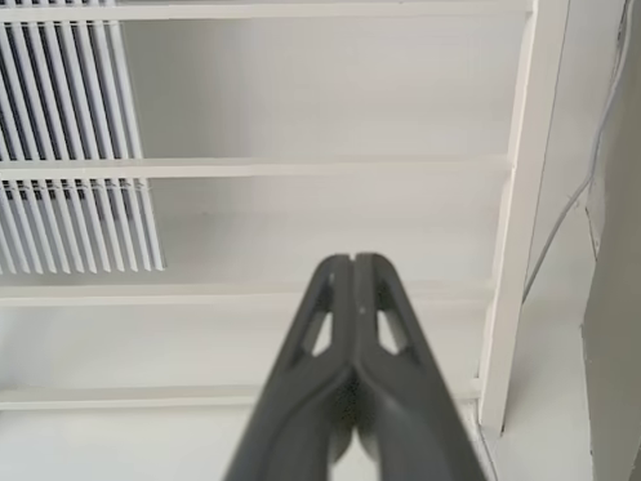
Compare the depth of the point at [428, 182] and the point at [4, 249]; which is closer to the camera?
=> The point at [4, 249].
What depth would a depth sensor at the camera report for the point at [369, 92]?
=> 100.0cm.
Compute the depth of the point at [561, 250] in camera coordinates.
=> 107.5cm.
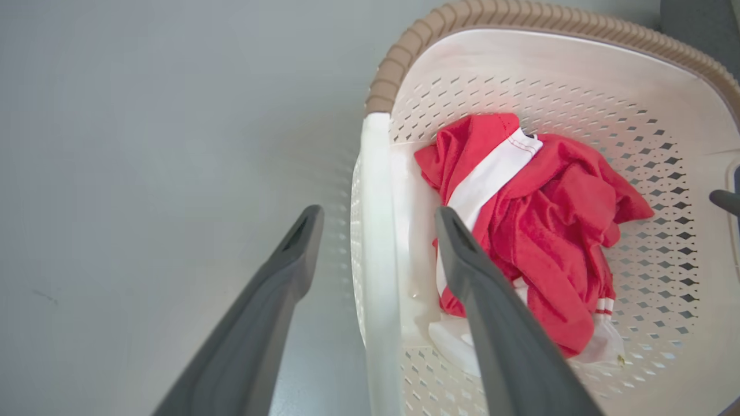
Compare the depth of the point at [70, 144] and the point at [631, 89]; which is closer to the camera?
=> The point at [631, 89].
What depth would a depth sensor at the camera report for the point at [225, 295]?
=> 23.2cm.
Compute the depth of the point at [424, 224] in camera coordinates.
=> 21.6cm.
